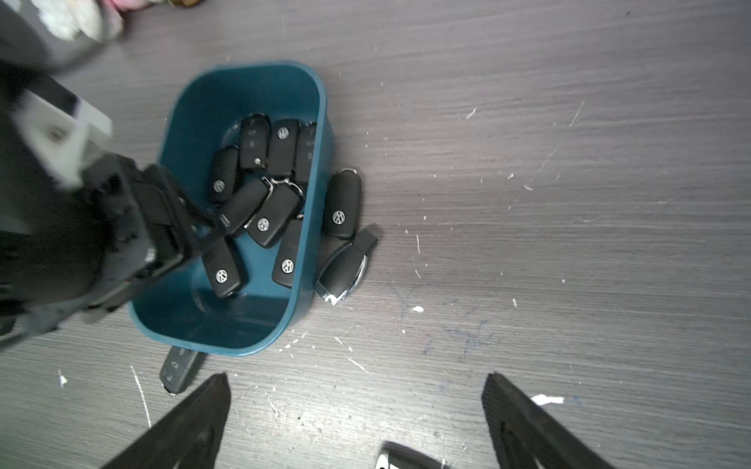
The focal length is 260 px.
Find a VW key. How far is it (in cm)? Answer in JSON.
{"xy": [342, 204], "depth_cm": 26.0}
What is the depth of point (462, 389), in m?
0.221
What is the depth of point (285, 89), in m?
0.268
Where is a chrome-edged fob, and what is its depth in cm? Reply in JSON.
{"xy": [346, 270], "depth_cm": 24.8}
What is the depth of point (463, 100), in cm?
27.0
